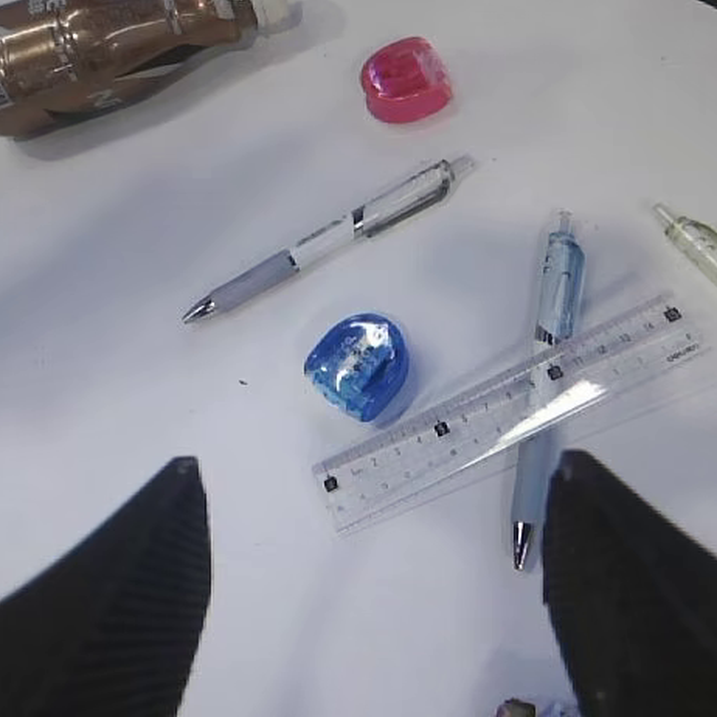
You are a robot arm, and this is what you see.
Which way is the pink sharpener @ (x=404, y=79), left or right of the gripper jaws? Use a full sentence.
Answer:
The pink sharpener @ (x=404, y=79) lies to the gripper's right.
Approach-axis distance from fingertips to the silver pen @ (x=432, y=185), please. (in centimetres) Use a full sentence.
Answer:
Ignoring sideways offset, the silver pen @ (x=432, y=185) is ahead of the fingertips along the tool axis by 24 cm.
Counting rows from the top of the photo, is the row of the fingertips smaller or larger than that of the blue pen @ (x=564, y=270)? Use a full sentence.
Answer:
The row number is larger for the fingertips.
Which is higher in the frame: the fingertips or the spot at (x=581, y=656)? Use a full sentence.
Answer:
The fingertips are higher in the frame.
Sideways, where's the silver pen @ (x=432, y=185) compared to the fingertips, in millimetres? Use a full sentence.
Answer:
Compared with the fingertips, the silver pen @ (x=432, y=185) sits off to the side by 32 mm right.
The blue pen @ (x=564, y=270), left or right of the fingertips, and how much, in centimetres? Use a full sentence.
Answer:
The sideways correction needed to align the end effector with the blue pen @ (x=564, y=270) is 8 cm right.
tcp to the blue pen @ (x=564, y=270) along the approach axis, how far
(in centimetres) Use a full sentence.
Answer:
Looking down the gripper's axis, the fingertips are behind the blue pen @ (x=564, y=270) by 20 cm.
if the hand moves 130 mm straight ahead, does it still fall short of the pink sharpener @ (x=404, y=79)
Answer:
Yep.
